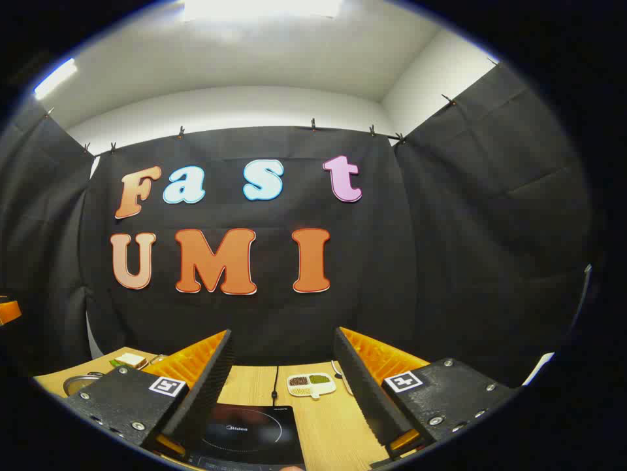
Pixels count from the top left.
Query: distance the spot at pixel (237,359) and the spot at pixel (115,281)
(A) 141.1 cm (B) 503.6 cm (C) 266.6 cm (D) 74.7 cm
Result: (D)
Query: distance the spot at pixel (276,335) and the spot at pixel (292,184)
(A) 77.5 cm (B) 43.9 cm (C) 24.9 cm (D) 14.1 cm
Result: (A)
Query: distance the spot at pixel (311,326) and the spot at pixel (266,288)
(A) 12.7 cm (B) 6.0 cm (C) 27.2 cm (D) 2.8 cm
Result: (C)
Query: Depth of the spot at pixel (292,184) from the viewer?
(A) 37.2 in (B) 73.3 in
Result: (A)
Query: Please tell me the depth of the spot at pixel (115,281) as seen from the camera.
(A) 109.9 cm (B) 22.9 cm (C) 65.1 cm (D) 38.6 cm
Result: (C)
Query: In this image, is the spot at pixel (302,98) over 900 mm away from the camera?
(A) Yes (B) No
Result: (A)
